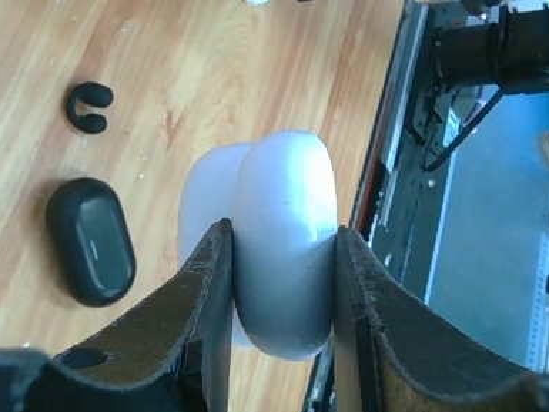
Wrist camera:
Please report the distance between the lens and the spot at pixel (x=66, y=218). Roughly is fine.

0.30 m

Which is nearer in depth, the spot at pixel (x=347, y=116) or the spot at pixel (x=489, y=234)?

The spot at pixel (x=347, y=116)

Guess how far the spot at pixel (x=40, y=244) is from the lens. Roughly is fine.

0.31 m

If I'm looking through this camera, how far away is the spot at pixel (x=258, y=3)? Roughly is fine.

0.43 m

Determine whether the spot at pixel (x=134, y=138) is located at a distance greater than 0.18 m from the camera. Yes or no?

Yes

